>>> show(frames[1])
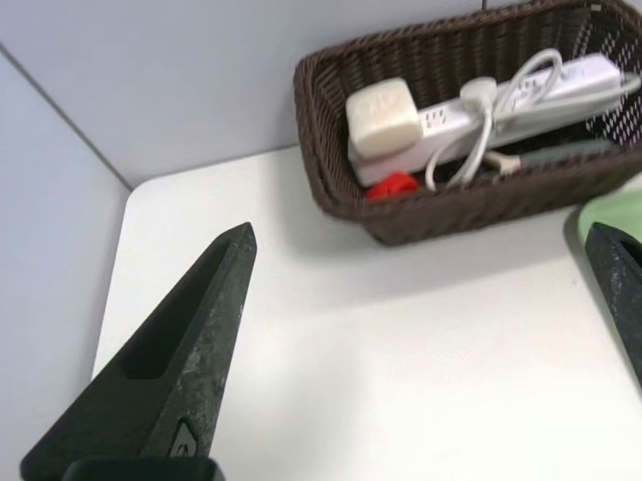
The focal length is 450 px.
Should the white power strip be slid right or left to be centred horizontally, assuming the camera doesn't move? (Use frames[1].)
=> left
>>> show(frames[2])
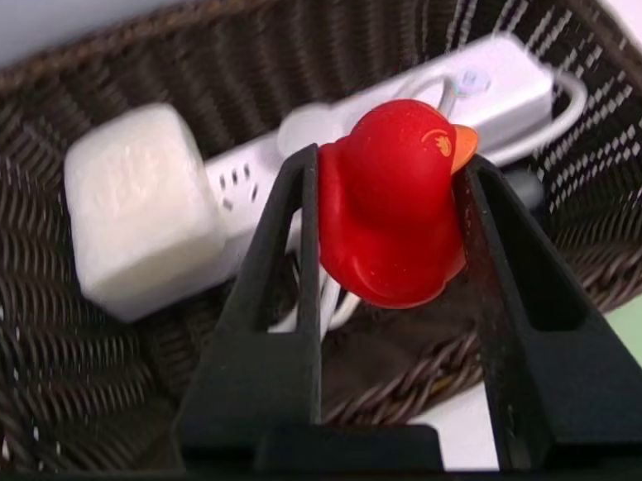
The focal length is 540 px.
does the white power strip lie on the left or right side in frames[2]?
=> right
